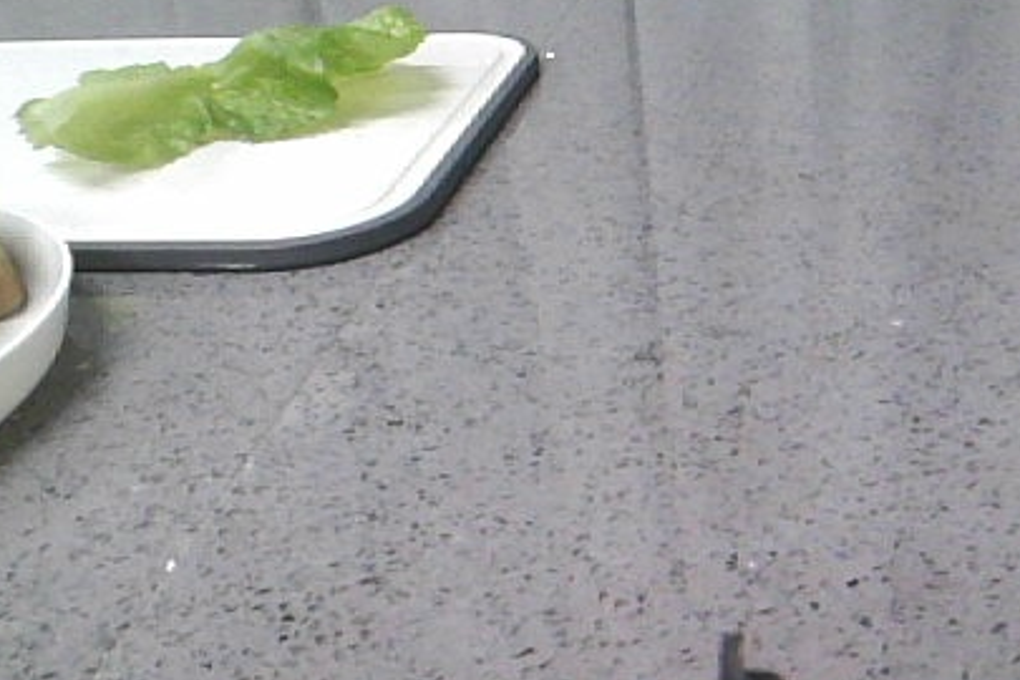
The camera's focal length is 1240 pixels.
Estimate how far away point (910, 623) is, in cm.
22.5
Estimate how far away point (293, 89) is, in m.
0.460
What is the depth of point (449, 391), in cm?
30.5
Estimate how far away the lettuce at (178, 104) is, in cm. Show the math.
Actual size: about 14.0 cm
Edges: (29, 138), (405, 54)
Size in pixels = sqrt((405 - 29)^2 + (138 - 54)^2) = 385 px
Distance = focal length * actual size / size in pixels = 1240 * 14.0 / 385 = 45.1 cm
